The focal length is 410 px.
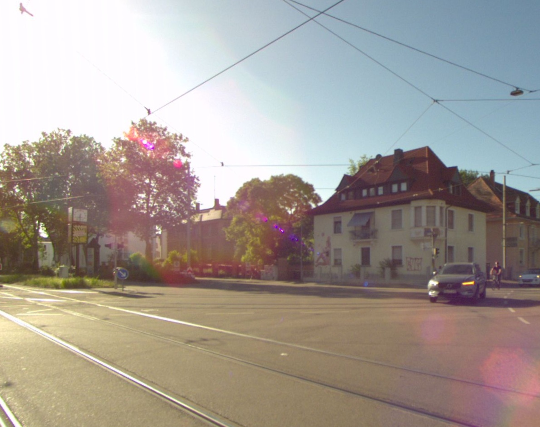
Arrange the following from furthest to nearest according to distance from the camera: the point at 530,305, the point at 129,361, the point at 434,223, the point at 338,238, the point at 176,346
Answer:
the point at 338,238 > the point at 434,223 > the point at 530,305 > the point at 176,346 > the point at 129,361

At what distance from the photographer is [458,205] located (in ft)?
117

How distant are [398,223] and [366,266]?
543 cm

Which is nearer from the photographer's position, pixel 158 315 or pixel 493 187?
pixel 158 315

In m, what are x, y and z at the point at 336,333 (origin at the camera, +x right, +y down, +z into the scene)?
(1.62, 2.83, 9.35)

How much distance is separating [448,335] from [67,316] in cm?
1203

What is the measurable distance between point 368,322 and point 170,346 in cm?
553

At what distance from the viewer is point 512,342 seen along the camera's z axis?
7.72 meters

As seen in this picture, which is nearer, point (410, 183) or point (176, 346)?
point (176, 346)

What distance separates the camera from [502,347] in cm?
725

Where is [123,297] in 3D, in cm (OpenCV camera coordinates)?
(-719, 434, 2206)

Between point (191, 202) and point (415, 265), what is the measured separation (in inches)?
891

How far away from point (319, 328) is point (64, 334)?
615 centimetres

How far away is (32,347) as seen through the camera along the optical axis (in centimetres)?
902

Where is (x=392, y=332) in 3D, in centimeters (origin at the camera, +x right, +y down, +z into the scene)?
(303, 288, 945)

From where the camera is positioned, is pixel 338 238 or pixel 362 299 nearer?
pixel 362 299

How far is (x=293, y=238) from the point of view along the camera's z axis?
49166mm

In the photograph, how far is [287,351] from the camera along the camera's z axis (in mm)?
7722

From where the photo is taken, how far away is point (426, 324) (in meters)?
10.6

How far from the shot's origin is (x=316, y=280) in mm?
41742

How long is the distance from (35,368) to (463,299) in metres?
14.0

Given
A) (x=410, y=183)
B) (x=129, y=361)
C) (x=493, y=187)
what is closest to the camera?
(x=129, y=361)

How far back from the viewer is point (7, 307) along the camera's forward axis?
17570 mm
